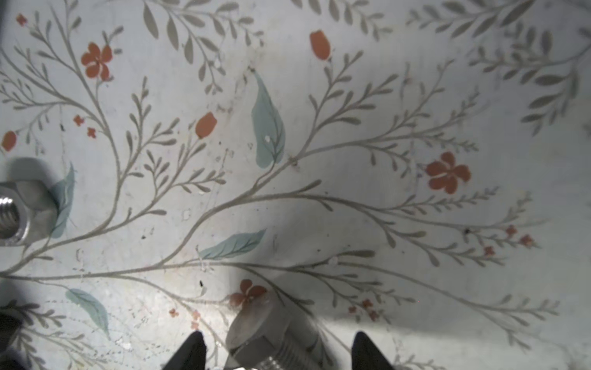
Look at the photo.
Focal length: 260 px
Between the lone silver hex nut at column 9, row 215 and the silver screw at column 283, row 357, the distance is 4.8 inches.
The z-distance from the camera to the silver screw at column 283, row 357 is 3.6 inches.
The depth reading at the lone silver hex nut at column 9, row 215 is 3.9 inches.
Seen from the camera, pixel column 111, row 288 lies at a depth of 4.3 inches.
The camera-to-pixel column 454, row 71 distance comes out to 3.8 inches.
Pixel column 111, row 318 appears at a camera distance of 4.4 inches.
